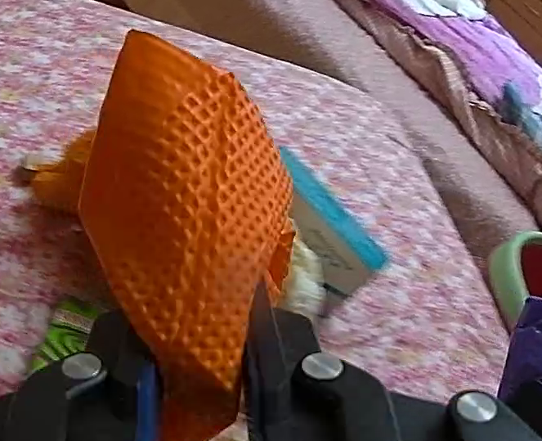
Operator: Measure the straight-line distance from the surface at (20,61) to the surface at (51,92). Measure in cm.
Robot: 3.3 cm
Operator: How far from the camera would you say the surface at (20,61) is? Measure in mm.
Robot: 279 mm
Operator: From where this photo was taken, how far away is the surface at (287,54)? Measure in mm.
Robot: 930 mm
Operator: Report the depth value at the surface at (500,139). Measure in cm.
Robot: 86.7 cm
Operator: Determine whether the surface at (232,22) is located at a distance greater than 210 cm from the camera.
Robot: no
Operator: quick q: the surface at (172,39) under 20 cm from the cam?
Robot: no
